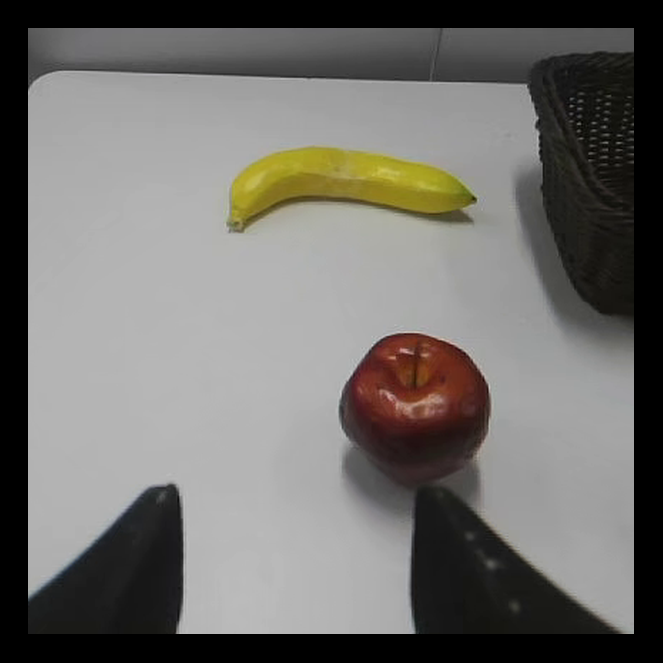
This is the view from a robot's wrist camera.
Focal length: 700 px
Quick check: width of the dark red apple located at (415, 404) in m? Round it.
approximately 0.07 m

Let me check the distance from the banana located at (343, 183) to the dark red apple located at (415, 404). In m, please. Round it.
approximately 0.23 m

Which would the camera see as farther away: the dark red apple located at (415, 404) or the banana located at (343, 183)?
the banana

